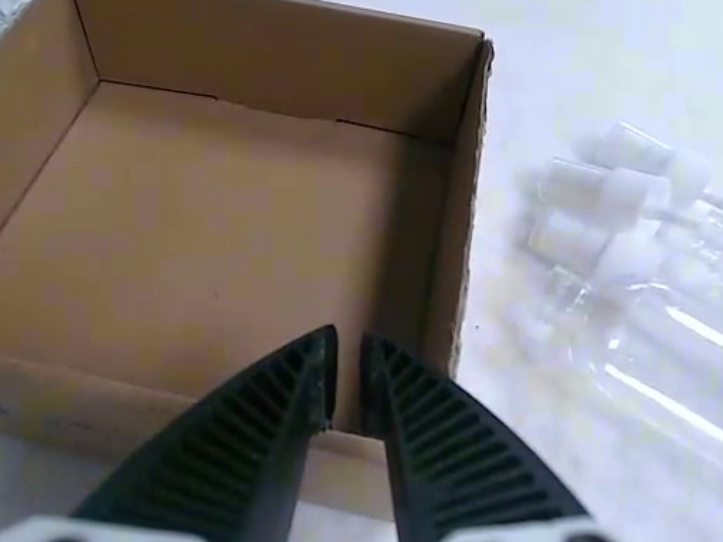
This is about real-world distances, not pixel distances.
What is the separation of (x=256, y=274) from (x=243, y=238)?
0.053 feet

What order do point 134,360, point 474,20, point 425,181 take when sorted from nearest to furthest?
point 134,360 < point 425,181 < point 474,20

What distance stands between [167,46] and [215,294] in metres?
0.101

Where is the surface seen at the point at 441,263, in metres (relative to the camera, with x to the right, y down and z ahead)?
(0.026, -0.003, 0.210)

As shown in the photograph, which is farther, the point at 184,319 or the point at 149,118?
the point at 149,118

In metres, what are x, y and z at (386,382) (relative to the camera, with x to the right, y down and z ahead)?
(0.005, 0.021, 0.120)

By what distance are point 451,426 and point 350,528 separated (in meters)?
0.087

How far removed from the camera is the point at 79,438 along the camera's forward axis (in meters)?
0.169

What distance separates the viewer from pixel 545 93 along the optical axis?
0.926 feet

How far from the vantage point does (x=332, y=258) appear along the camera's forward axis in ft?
0.744

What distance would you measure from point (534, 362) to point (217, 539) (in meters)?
0.149

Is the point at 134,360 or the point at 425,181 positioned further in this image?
the point at 425,181

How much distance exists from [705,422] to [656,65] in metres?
0.175

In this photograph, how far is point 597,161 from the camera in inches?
10.25

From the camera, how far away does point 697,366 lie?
21.2 centimetres

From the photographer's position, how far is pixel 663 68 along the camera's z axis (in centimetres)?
29.7

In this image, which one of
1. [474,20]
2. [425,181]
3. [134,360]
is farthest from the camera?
[474,20]

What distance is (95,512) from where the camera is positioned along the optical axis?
8.4cm

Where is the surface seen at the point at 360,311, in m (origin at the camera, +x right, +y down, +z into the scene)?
(0.000, 0.014, 0.216)

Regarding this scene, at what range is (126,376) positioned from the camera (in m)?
0.200

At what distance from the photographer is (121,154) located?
9.70 inches

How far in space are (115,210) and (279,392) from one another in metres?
0.145
